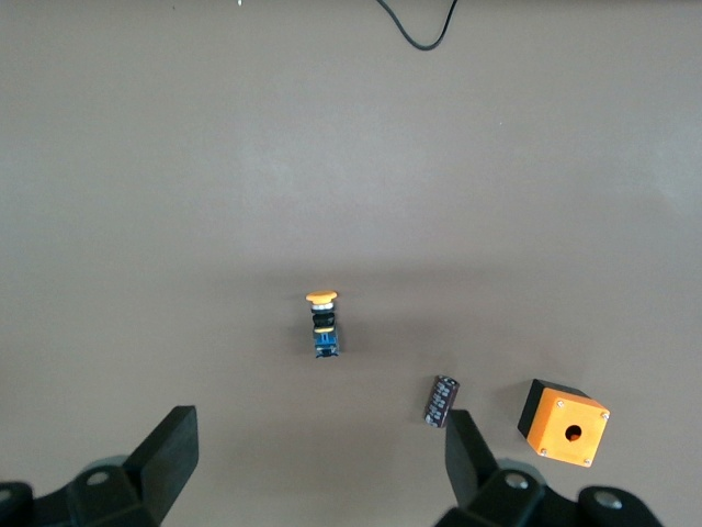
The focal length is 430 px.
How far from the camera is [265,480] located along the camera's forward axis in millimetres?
584

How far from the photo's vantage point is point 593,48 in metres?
0.522

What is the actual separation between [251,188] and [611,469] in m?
0.629

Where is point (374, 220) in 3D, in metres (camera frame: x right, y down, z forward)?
(0.027, -0.057, 0.542)

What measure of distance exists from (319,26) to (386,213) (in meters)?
0.240

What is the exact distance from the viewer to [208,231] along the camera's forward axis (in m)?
0.538

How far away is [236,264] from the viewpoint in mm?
545

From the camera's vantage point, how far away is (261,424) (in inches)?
22.57

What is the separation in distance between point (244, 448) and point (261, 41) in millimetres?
527

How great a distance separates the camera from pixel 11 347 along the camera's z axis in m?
0.551

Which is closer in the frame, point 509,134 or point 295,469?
point 509,134

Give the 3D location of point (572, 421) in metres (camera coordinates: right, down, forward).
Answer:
(0.269, 0.192, 0.520)

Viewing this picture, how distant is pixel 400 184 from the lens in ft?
1.761

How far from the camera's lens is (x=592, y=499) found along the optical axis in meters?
0.097

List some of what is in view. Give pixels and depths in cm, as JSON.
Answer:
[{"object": "button", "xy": [320, 322], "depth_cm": 52.6}]

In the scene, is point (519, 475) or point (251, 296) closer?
point (519, 475)

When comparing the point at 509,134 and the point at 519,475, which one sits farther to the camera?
the point at 509,134

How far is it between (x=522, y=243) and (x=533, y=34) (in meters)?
0.257
